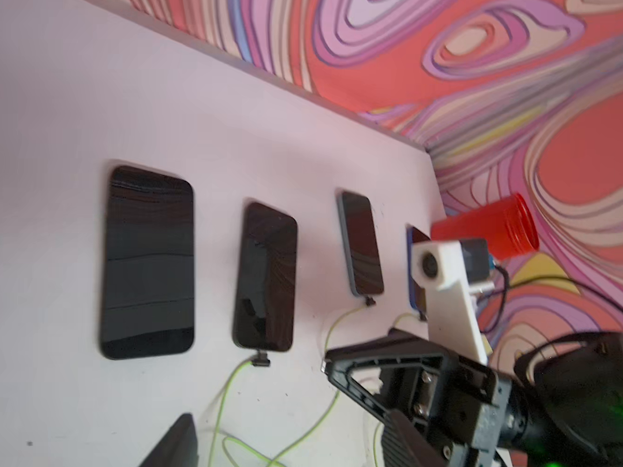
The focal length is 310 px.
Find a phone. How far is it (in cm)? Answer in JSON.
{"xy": [356, 217], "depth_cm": 46.9}
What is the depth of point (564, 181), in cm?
61.1
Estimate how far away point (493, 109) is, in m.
0.668
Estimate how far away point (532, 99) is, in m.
0.638
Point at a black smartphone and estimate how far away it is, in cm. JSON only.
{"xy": [148, 267], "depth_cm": 25.8}
